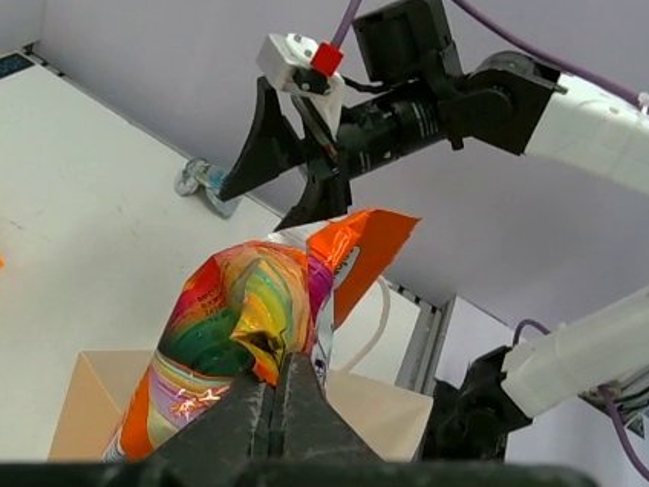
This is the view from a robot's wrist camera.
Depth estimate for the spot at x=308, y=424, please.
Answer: 3.7 inches
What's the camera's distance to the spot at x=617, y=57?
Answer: 27.8 inches
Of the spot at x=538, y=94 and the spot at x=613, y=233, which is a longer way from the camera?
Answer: the spot at x=613, y=233
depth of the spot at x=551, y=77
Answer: 19.2 inches
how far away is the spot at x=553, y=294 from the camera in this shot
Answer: 34.9 inches
